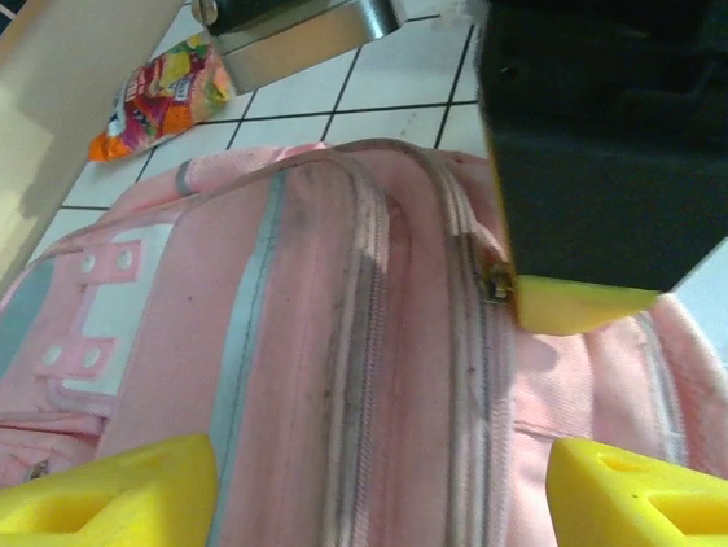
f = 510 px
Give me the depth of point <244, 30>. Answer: Its depth is about 104 millimeters.
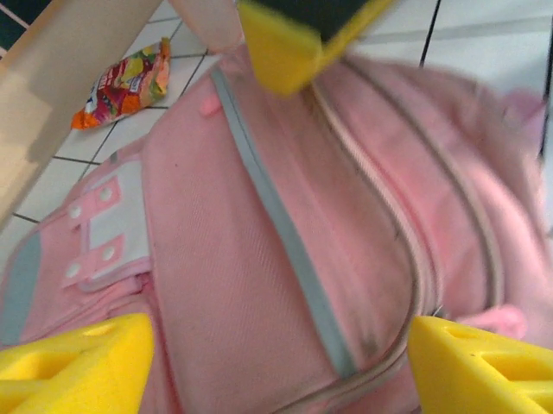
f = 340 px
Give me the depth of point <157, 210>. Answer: Its depth is about 234 millimeters.
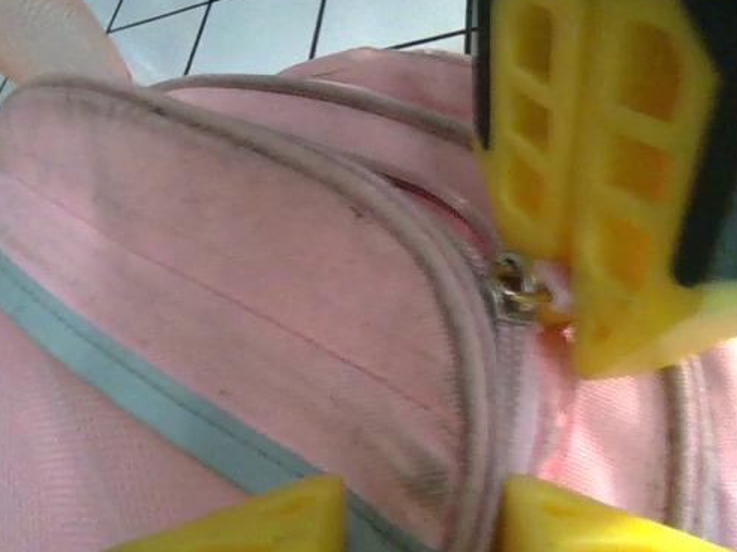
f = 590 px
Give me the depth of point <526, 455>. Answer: Its depth is about 95 millimeters.
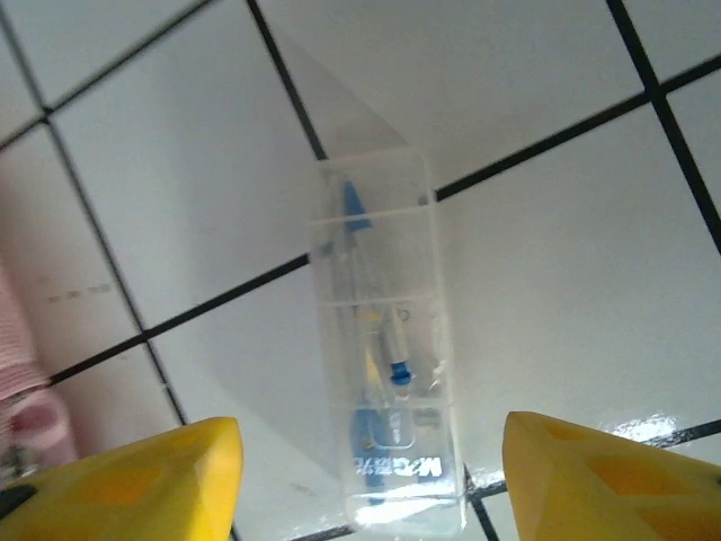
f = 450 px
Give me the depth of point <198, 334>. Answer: Its depth is about 175 millimeters.
